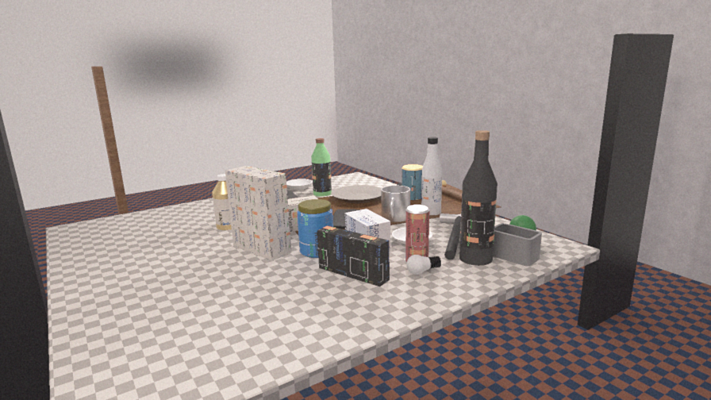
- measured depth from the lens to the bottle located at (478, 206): 1.0 meters
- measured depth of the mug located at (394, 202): 1.3 meters
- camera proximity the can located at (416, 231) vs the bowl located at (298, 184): the can
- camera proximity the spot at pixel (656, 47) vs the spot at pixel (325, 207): the spot at pixel (325, 207)
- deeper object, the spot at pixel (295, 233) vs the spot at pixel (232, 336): the spot at pixel (295, 233)
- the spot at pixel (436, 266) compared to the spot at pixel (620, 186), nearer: the spot at pixel (436, 266)
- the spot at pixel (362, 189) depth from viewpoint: 1.6 meters
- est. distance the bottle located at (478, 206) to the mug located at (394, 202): 0.4 meters
